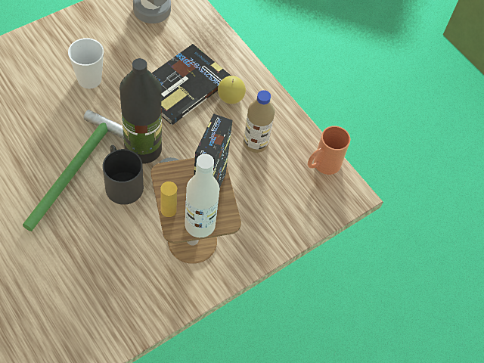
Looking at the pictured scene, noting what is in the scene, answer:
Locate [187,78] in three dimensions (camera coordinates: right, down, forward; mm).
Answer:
(-134, -256, 1952)

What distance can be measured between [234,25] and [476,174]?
3.537 ft

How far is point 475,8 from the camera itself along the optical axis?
2906 mm

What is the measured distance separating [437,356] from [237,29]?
143.4 centimetres

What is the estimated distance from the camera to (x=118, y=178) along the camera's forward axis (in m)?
1.806

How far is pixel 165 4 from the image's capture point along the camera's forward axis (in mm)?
2049

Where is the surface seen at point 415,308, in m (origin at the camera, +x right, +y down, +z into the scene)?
(0.556, 0.405, 2.516)

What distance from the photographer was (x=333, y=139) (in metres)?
1.849

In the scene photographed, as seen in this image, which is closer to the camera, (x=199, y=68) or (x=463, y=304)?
(x=199, y=68)

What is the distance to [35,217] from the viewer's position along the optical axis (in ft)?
5.628

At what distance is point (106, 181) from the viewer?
1722 millimetres

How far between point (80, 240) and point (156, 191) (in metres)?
0.263

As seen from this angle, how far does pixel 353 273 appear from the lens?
256.1cm

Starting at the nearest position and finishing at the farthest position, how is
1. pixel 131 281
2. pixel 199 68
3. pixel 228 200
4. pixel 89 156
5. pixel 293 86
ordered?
pixel 228 200 < pixel 131 281 < pixel 89 156 < pixel 199 68 < pixel 293 86

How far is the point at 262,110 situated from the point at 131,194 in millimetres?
348

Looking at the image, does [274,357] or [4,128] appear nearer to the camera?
[4,128]

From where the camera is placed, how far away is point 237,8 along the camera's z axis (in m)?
3.110
